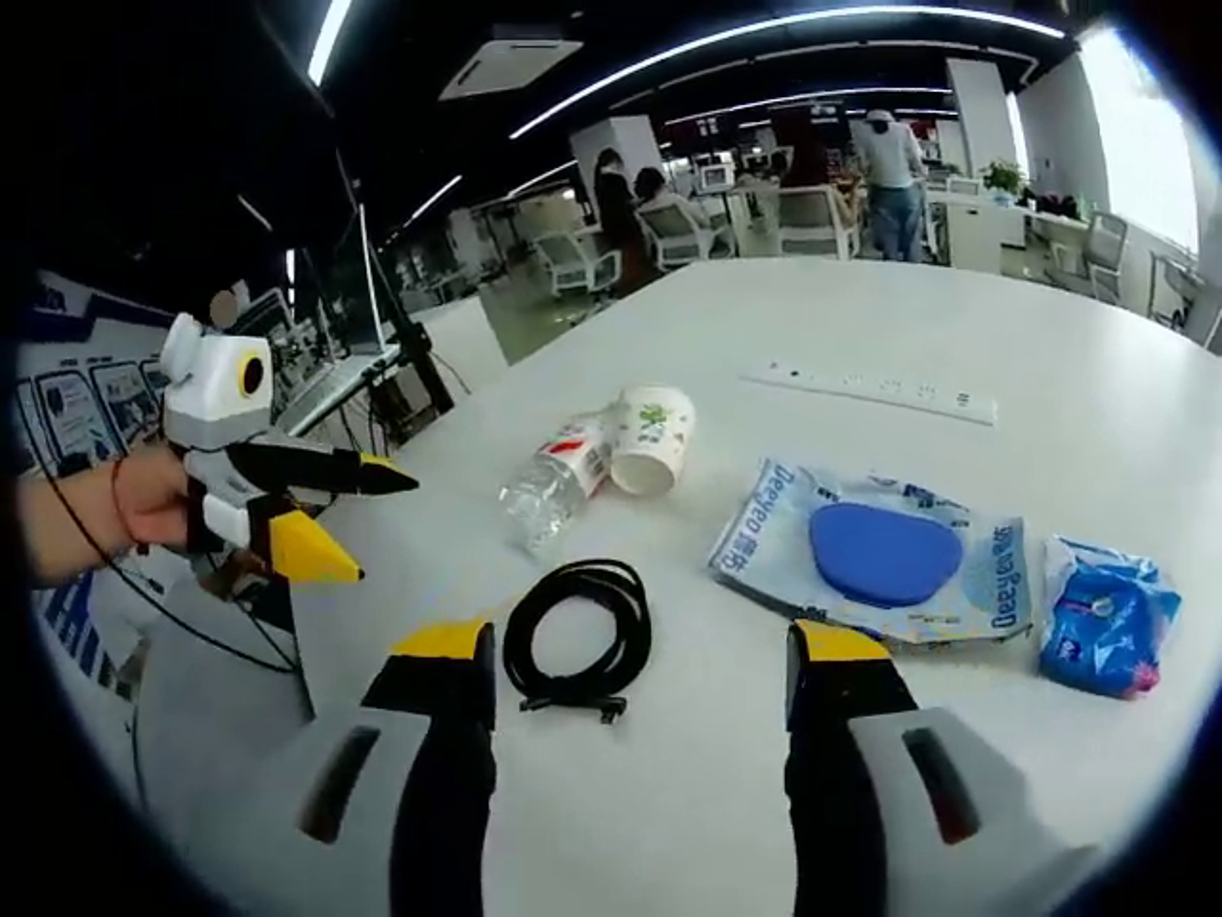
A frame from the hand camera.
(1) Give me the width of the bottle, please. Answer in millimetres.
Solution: 60 millimeters
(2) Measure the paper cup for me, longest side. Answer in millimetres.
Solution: 95 millimeters
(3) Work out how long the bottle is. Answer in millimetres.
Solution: 120 millimeters
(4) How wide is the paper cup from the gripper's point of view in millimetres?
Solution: 56 millimeters
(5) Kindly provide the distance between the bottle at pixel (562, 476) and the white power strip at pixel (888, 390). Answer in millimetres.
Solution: 335 millimeters
